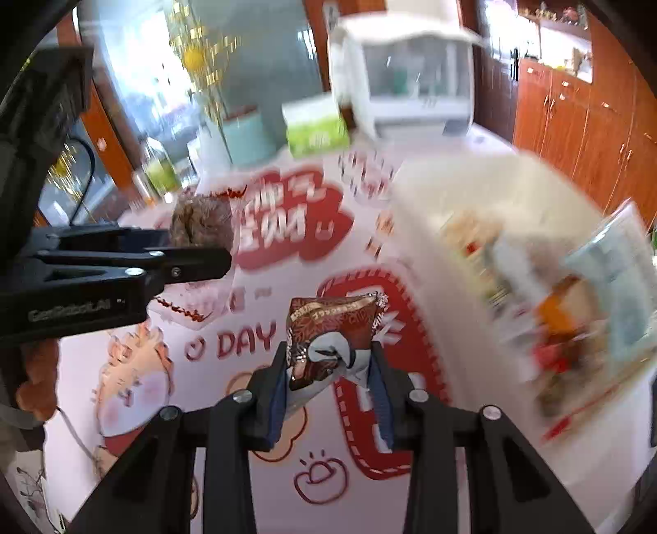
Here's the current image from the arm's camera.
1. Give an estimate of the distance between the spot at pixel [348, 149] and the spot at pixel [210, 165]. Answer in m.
Around 0.328 metres.
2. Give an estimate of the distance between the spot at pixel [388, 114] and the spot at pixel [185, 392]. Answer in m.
Around 0.532 metres.
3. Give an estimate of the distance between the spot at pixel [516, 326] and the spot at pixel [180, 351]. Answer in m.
Around 0.323 metres.
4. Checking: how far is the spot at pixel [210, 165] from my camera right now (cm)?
About 51.0 centimetres from the camera.
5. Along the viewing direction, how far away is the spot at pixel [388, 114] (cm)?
The spot at pixel [388, 114] sits about 38.6 centimetres away.
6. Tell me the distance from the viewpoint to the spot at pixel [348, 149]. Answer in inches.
It's about 19.0 inches away.
